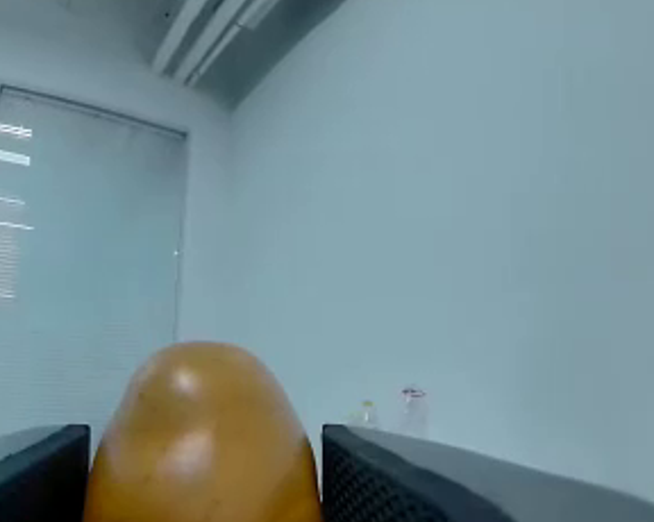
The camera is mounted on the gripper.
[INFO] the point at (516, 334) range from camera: 0.87 metres
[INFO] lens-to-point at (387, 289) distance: 1.18 metres
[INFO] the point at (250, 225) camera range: 1.83 metres
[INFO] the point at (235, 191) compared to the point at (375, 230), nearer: The point at (375, 230)
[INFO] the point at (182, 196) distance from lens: 1.86 metres
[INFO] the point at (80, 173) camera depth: 1.44 metres
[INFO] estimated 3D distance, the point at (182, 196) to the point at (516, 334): 1.74 metres
